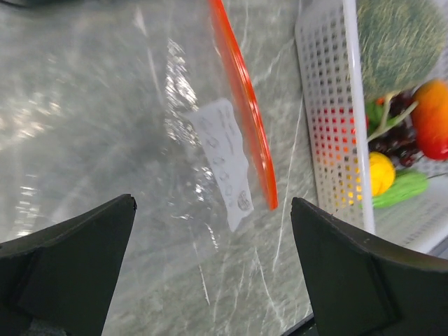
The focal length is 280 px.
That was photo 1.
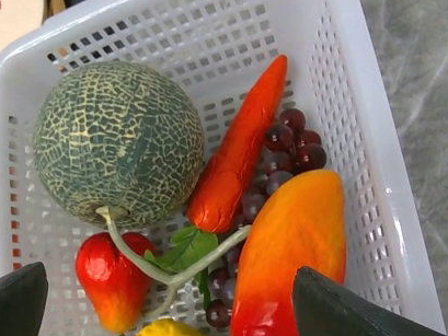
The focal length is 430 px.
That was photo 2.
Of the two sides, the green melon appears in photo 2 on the left.
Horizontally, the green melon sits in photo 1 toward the right.
